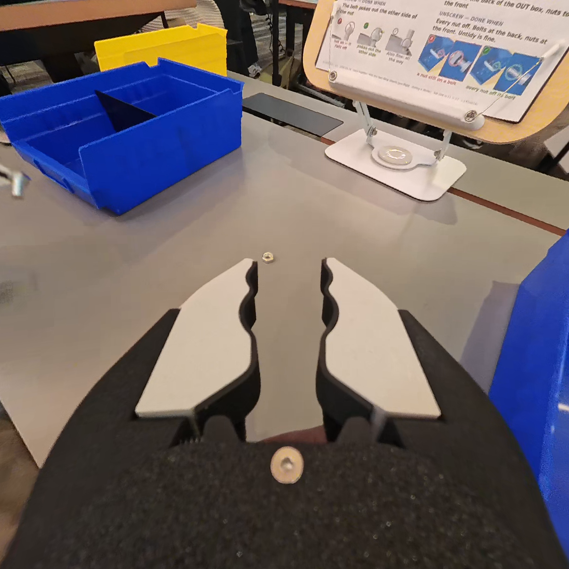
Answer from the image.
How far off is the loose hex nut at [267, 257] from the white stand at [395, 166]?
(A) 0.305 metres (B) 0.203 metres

A

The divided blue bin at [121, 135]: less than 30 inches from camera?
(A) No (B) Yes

B

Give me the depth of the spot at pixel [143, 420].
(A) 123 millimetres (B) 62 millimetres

B

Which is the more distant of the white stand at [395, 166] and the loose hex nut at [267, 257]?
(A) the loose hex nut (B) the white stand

B

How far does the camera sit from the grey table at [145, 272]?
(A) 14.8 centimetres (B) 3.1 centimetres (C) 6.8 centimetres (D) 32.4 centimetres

D

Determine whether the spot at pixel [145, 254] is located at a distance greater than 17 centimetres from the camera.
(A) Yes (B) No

A

